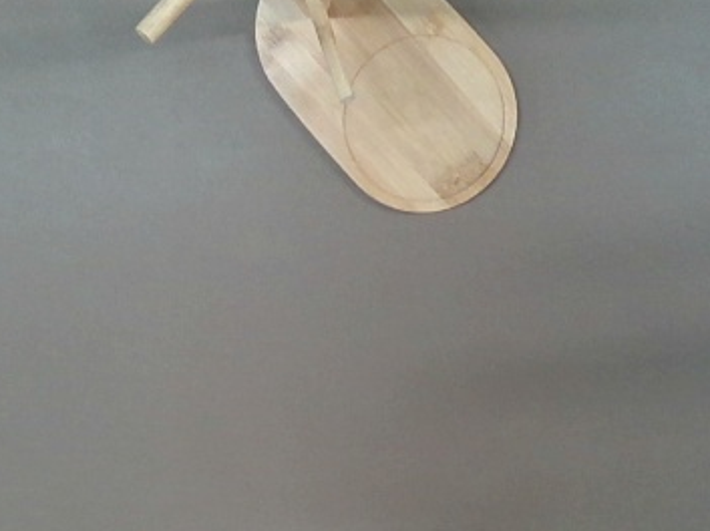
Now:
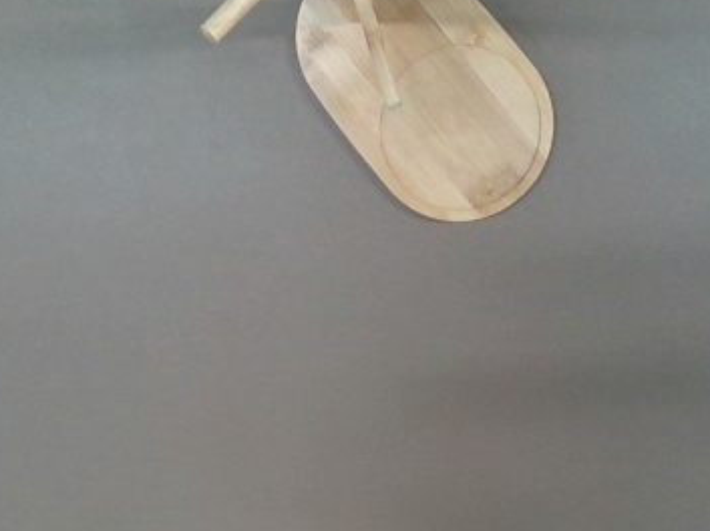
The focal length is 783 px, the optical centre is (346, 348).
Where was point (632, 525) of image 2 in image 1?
[616, 510]
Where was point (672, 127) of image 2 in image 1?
[637, 109]
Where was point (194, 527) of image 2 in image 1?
[178, 529]
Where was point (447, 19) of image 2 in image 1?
[405, 10]
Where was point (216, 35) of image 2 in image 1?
[150, 35]
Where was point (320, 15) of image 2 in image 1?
[278, 11]
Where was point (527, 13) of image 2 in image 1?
[486, 0]
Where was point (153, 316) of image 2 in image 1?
[128, 320]
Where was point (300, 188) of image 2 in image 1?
[267, 185]
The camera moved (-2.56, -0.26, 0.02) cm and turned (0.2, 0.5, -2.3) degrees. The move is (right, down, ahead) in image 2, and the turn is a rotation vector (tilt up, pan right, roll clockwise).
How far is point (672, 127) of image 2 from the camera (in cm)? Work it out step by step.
In image 1: (637, 109)
Lens distortion: small
Without the rotation = (637, 109) rotated by (-0.2, -0.5, 2.3) degrees = (638, 124)
Shift in x = 638 − 672 = -34 px
Pixels from centre = 638 − 346 = 292 px
Depth = (focal length × move right − pixels from centre × move ahead) / shift = (783 × (-2.56) − 292 × 0.02) / (-34) = (-2004.48 − 5.84) / (-34) = -2010.32 / (-34) = 59.1 cm
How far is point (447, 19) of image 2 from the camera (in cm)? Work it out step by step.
In image 1: (405, 10)
Lens distortion: small
Without the rotation = (405, 10) rotated by (-0.2, -0.5, 2.3) degrees = (411, 16)
Shift in x = 411 − 447 = -36 px
Pixels from centre = 411 − 346 = 65 px
Depth = (focal length × move right − pixels from centre × move ahead) / shift = (783 × (-2.56) − 65 × 0.02) / (-36) = (-2004.48 − 1.3) / (-36) = -2005.78 / (-36) = 55.7 cm
